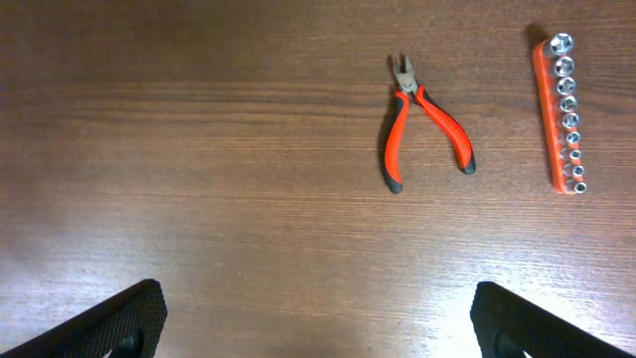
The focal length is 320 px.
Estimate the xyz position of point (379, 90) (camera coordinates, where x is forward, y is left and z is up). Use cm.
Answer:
(27.4, -5.5, 7.4)

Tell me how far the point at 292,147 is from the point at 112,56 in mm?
194

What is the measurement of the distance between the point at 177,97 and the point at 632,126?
38.1cm

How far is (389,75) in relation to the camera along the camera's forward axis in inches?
10.70

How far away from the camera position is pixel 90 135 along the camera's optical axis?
0.312 metres

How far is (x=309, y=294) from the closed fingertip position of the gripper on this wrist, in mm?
214

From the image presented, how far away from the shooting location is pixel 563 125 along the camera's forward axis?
0.792 feet

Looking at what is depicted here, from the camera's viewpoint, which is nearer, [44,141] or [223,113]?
[223,113]

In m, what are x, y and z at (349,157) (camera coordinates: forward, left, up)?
(0.281, -0.030, 0.018)

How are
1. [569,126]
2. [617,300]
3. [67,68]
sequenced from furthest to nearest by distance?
[67,68]
[617,300]
[569,126]

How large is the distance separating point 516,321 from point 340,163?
21.5cm

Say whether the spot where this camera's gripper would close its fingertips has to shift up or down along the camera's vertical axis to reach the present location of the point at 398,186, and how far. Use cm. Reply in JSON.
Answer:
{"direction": "up", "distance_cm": 2.8}

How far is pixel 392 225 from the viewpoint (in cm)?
28.2

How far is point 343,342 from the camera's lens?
0.971 ft

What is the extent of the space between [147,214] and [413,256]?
0.252 m

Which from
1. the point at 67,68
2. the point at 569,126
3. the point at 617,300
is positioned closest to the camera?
the point at 569,126

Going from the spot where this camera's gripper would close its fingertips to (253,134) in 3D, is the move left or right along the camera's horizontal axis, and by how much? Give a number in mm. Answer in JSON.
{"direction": "left", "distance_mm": 55}

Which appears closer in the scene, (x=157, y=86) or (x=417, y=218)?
(x=417, y=218)

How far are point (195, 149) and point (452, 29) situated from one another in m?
0.246

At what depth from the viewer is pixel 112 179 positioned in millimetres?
313

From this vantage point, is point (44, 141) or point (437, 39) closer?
point (437, 39)

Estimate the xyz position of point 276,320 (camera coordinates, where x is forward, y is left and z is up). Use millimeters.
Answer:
(302, 36, -134)

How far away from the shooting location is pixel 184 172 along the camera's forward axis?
0.303m

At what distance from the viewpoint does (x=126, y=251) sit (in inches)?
12.48

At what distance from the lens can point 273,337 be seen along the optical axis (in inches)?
11.98

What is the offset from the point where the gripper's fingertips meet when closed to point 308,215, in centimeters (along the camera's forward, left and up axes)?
(19.6, 0.6, 0.2)

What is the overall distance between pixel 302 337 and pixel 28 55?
382 millimetres
